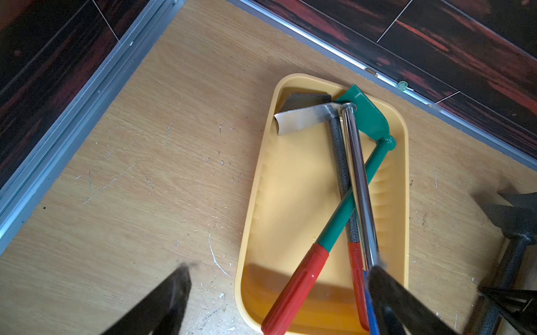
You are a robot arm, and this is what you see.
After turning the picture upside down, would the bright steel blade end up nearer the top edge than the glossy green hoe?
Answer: no
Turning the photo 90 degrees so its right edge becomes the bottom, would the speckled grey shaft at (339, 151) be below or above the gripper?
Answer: below
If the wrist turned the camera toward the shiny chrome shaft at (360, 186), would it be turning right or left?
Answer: right
